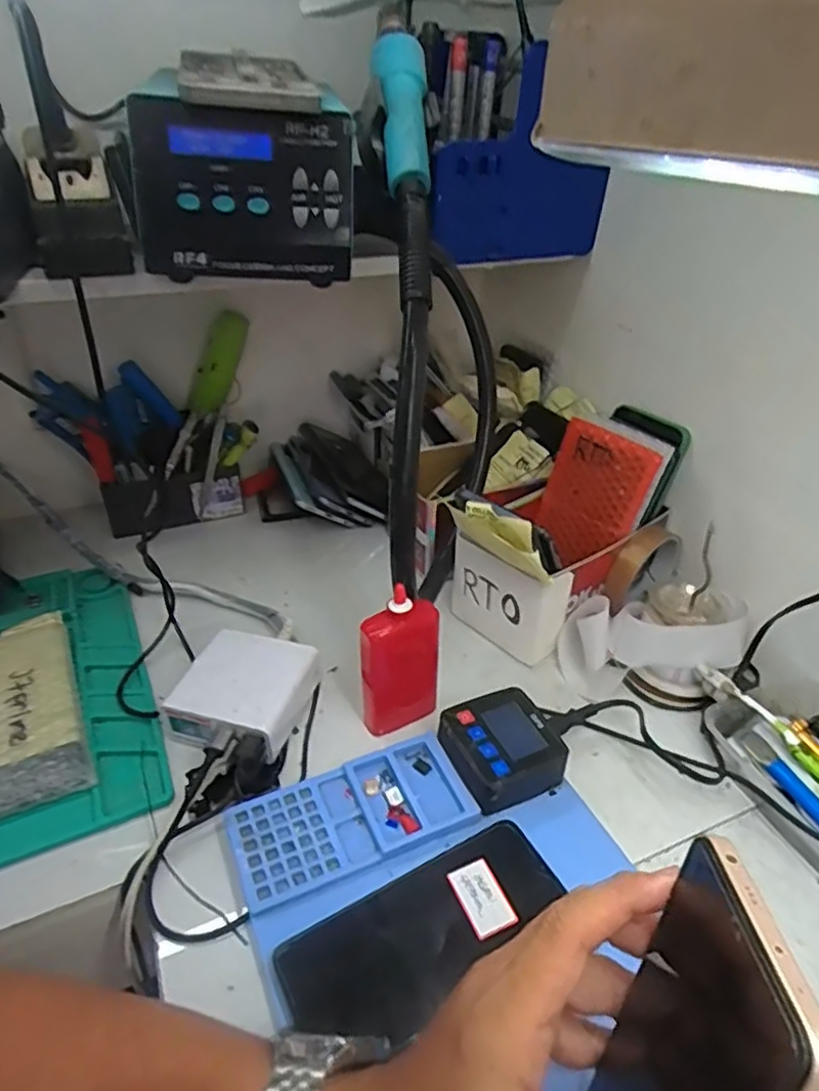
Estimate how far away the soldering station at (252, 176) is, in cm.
50.9
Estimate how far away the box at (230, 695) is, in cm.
49.8
